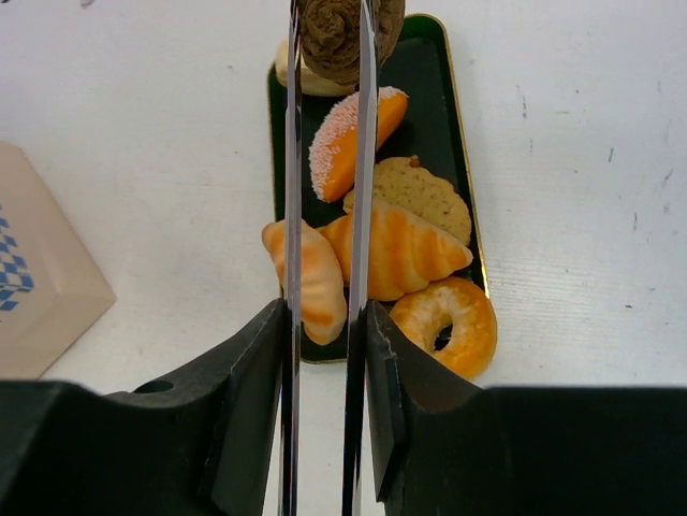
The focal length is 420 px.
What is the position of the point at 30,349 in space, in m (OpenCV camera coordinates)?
(-0.317, 0.086, 0.420)

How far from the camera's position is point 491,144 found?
14.92 inches

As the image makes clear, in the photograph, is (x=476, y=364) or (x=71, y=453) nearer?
(x=71, y=453)

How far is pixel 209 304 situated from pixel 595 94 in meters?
0.41

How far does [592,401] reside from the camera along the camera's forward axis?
34 millimetres

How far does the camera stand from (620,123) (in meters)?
0.35

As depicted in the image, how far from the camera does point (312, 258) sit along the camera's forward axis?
32.5cm

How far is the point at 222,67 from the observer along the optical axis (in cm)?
47.8

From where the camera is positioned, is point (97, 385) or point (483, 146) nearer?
point (483, 146)

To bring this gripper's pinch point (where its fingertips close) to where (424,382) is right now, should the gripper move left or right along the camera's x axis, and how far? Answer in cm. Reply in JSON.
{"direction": "right", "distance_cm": 2.2}

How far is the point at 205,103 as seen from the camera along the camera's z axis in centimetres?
47.7

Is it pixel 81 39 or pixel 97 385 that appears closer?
pixel 97 385

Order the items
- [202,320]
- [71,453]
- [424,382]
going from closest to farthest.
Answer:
[71,453] < [424,382] < [202,320]

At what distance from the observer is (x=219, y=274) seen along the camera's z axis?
1.433ft

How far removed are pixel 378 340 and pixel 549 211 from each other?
12.11 inches

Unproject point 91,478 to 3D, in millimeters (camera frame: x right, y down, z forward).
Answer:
(-19, 16, 31)

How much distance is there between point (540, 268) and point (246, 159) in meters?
0.31

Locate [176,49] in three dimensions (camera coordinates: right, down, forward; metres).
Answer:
(-0.202, -0.258, 0.502)

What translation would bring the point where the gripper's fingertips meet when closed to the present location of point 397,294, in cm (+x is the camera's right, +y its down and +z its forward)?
(4.9, 0.7, 18.6)

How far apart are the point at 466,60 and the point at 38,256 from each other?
18.75 inches

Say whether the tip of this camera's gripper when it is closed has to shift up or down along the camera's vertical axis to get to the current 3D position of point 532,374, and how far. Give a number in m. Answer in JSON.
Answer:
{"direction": "down", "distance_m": 0.073}

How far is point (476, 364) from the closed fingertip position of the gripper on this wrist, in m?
0.18

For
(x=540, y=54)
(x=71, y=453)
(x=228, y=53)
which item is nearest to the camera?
(x=71, y=453)

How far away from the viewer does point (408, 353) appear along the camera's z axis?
9.4 centimetres

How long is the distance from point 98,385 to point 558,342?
0.47 metres

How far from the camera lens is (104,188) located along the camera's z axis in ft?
1.64

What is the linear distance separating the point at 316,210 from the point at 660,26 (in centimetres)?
33.8
